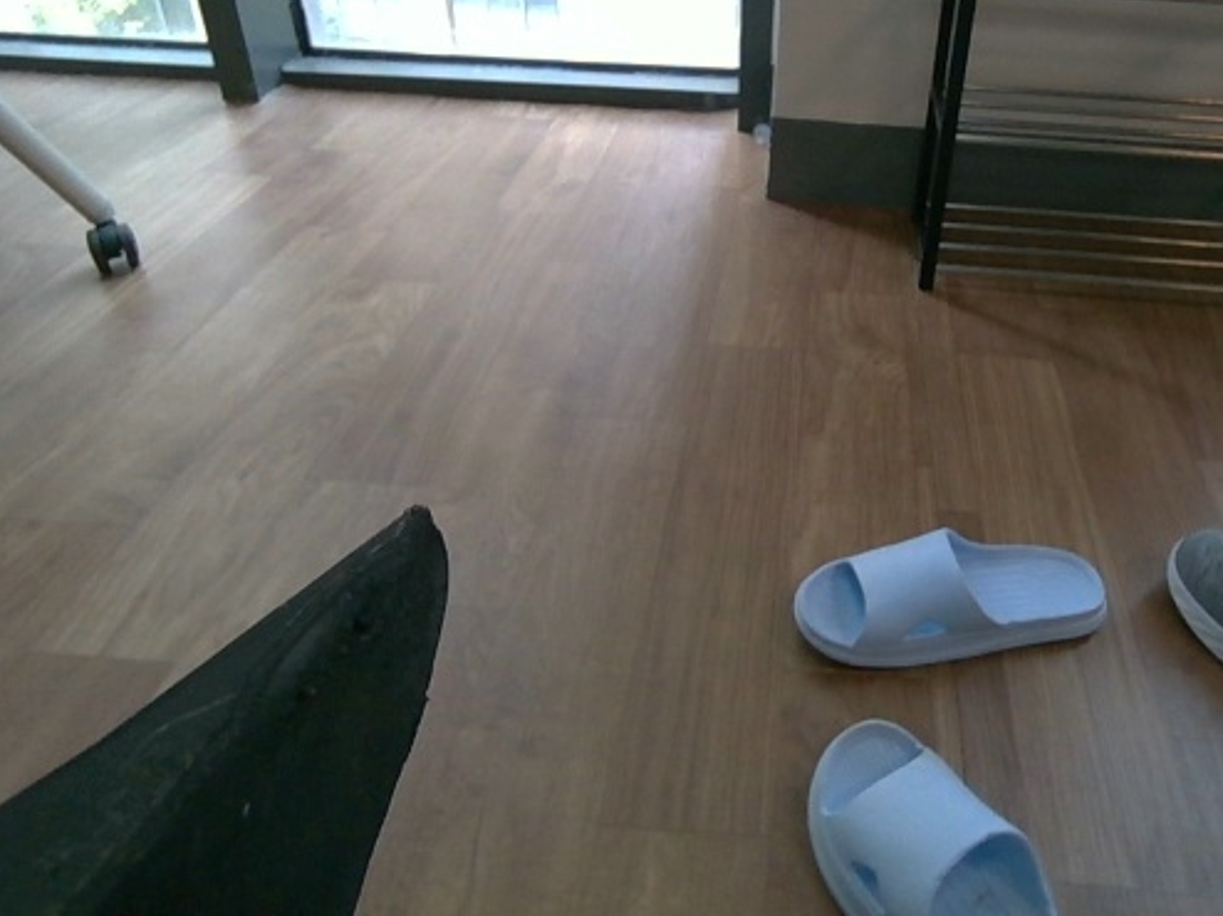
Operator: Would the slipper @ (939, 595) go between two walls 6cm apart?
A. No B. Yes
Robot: A. No
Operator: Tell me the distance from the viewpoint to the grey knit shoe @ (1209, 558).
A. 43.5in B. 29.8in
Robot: B. 29.8in
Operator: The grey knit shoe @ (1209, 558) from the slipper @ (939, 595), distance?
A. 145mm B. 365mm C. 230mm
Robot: C. 230mm
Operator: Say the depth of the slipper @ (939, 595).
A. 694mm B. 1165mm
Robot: A. 694mm
